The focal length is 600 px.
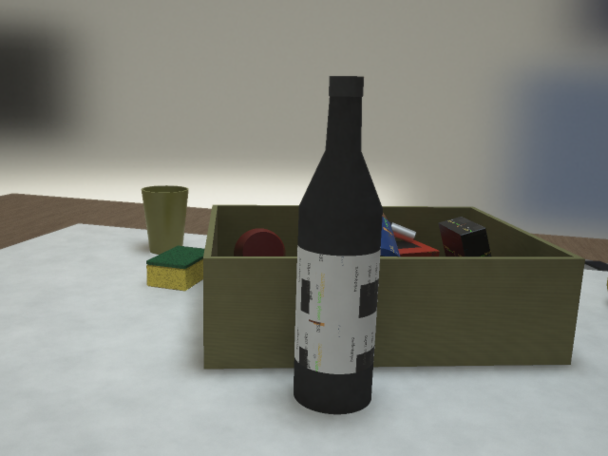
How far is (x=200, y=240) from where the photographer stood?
46.25 inches

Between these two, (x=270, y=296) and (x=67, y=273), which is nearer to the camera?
(x=270, y=296)

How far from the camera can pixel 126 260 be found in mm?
1019

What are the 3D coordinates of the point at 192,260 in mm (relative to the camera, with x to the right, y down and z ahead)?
(-167, 49, 888)

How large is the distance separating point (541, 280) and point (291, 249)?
1.242ft

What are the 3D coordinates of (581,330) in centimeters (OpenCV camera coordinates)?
(35.3, 13.0, 78.2)

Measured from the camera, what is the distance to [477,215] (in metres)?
0.904

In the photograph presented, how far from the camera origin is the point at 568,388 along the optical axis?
0.623 metres

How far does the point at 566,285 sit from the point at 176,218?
649 millimetres

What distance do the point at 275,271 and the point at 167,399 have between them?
0.530 feet

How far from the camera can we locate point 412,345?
0.645m

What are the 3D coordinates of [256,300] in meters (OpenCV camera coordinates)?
(-0.048, 0.075, 0.614)

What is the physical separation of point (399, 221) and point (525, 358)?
1.026ft

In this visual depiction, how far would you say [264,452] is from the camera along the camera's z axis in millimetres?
487

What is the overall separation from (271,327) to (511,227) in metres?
0.365

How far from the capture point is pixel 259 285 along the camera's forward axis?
61.1 cm

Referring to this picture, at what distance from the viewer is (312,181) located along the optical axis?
0.535 meters

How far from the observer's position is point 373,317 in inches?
21.72

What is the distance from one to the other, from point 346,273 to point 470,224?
27.4cm

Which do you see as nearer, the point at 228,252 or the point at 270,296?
the point at 270,296
